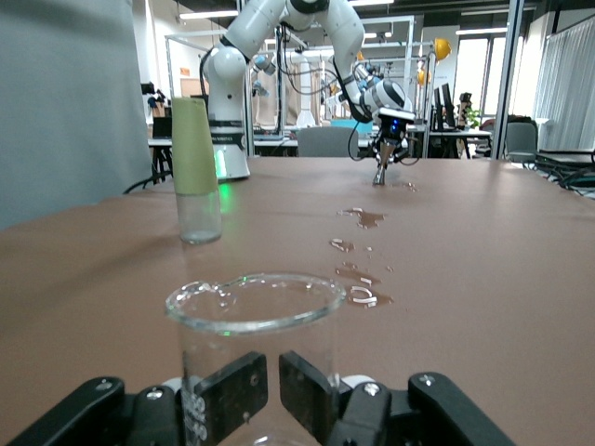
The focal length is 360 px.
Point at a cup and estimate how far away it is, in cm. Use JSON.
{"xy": [261, 376], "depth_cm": 9.7}
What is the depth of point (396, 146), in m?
1.020
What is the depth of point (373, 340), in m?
0.348
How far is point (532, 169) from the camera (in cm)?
132.4
